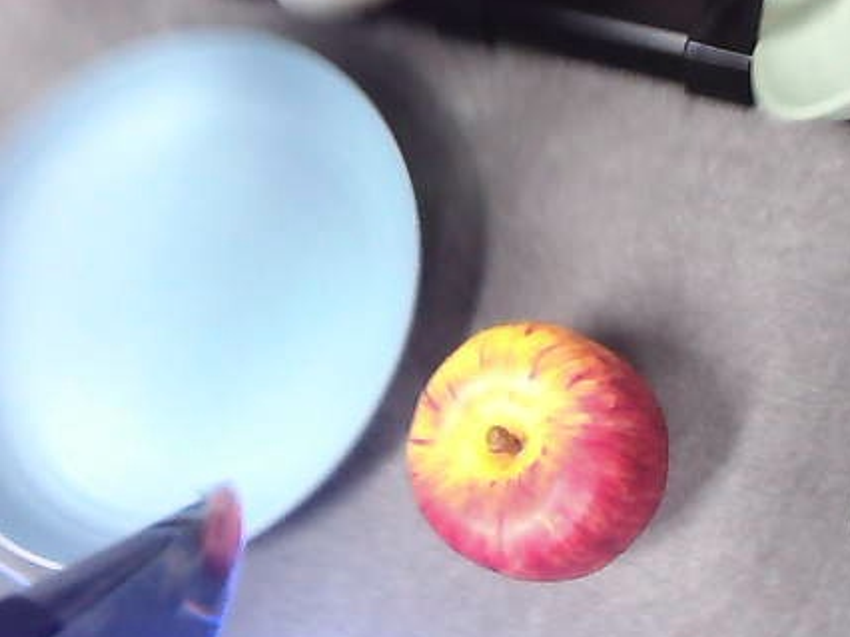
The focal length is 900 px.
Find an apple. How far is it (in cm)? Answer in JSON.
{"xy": [535, 452], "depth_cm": 22.6}
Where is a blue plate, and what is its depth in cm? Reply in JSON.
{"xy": [162, 286], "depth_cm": 34.2}
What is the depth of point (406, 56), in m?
0.344
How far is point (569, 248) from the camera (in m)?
0.306
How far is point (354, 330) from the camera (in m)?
0.313
